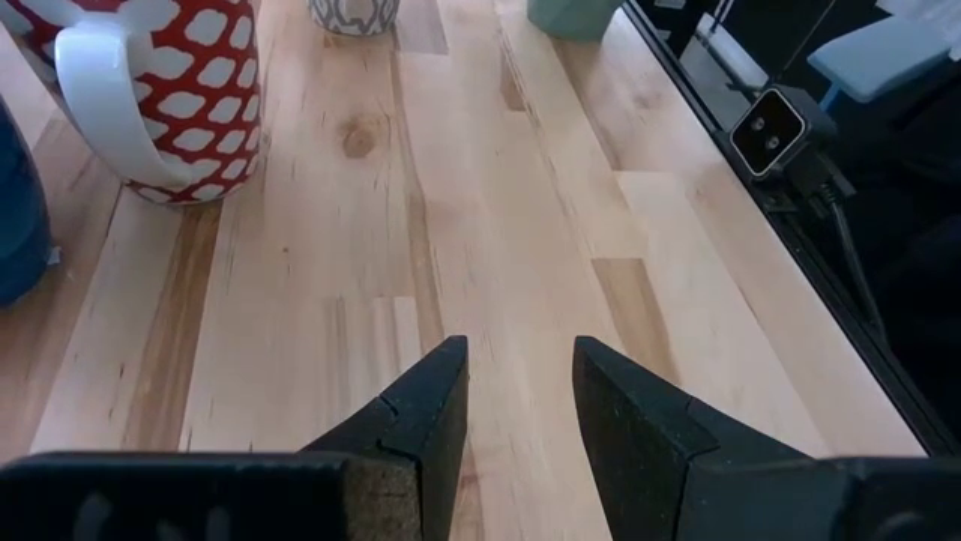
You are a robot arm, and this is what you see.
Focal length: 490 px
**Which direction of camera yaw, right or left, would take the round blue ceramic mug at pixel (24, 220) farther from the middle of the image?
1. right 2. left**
1

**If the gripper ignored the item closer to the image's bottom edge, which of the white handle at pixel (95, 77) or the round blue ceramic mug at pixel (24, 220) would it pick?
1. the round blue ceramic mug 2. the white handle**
2

